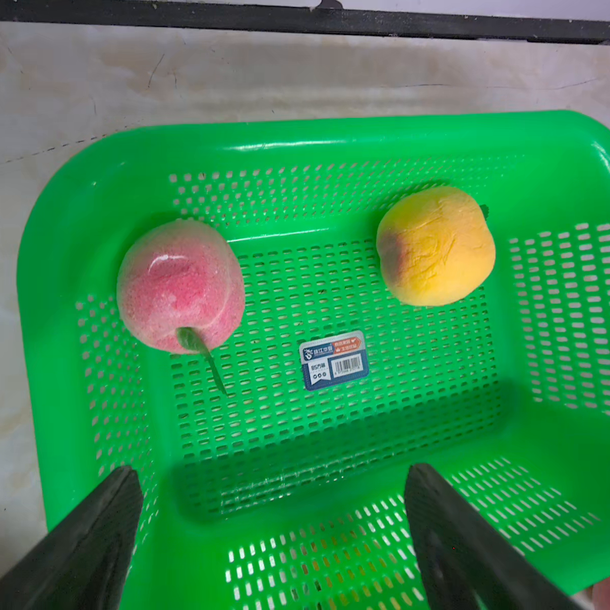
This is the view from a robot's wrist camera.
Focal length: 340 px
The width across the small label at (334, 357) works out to 3.4 cm.
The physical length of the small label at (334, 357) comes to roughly 5.3 cm.
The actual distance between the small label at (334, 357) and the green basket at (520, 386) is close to 17.8 cm.
